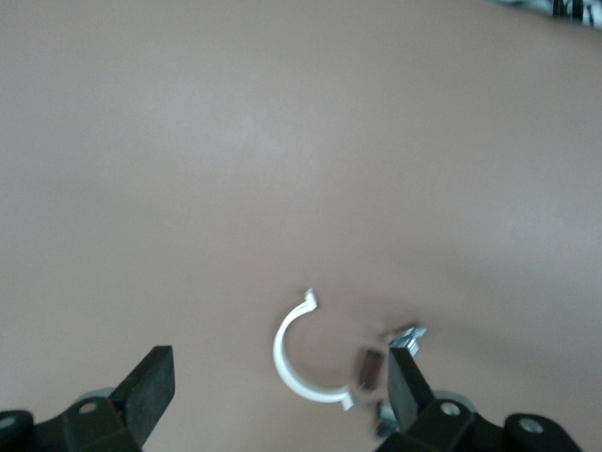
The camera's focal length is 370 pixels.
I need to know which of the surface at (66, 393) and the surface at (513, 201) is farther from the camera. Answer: It's the surface at (66, 393).
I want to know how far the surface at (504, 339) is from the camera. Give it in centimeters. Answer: It's 56.4 cm away.
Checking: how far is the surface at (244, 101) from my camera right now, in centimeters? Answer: Estimated at 57.6 cm.
